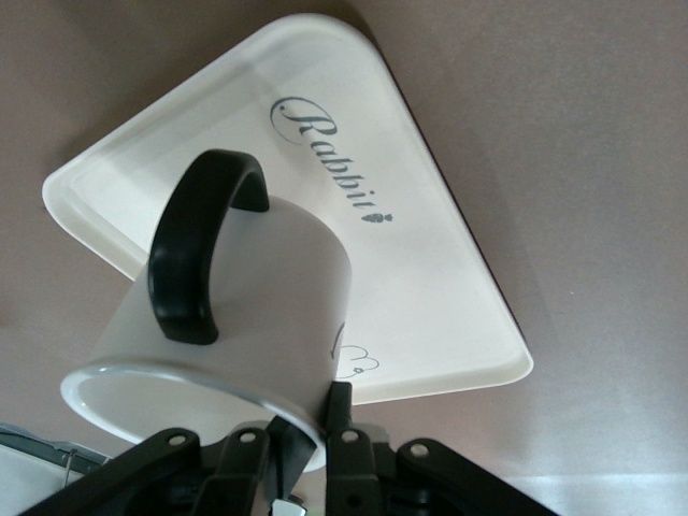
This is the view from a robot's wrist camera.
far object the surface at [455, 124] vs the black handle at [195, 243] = surface at [455, 124]
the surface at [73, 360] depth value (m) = 0.426
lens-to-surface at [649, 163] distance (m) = 0.195
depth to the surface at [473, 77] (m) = 0.176
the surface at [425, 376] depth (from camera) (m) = 0.366
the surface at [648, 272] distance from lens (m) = 0.246
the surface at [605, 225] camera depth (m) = 0.224
